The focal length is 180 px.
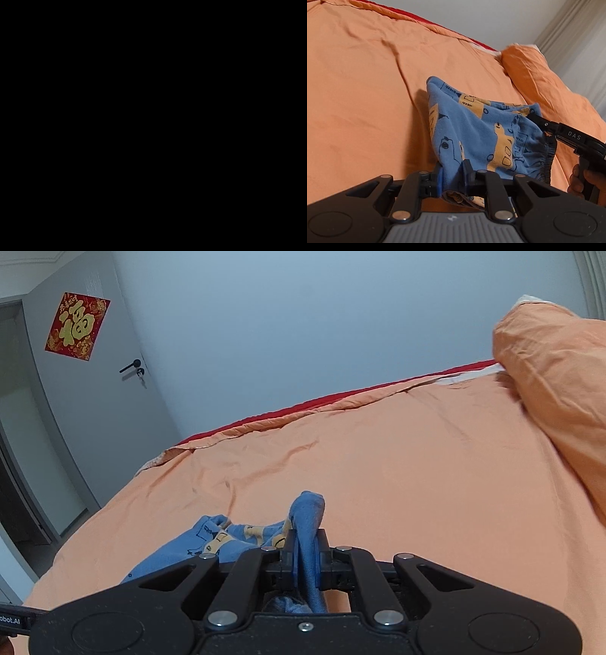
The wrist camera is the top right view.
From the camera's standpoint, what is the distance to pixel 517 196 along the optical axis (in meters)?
0.08

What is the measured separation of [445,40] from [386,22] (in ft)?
0.78

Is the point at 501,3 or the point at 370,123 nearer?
the point at 370,123

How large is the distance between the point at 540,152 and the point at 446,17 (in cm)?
168.7

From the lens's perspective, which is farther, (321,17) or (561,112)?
(561,112)

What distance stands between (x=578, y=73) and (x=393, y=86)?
94.91 inches

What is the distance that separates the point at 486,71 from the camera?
23.85 inches

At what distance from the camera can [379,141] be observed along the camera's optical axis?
20.8 centimetres

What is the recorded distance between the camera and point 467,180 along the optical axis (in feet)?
0.34

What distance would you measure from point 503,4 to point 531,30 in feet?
2.33

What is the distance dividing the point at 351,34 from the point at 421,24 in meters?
0.33

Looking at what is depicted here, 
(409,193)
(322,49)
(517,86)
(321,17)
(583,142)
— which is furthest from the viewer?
(517,86)

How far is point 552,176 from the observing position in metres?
0.38

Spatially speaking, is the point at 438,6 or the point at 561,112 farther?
the point at 438,6

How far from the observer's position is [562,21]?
192.2 centimetres

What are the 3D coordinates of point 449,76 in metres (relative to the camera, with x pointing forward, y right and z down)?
(0.427, -0.018, -0.112)

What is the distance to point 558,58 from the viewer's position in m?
2.06

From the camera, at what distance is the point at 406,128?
24.7 centimetres

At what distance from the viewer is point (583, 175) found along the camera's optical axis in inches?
8.03

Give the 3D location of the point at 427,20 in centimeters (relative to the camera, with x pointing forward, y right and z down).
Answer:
(68.8, -12.7, -45.2)

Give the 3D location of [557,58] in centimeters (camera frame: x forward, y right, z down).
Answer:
(206.7, 143.9, -89.0)

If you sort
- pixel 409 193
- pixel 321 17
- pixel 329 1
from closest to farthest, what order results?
pixel 409 193, pixel 321 17, pixel 329 1

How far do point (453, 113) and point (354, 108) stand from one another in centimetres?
14.2
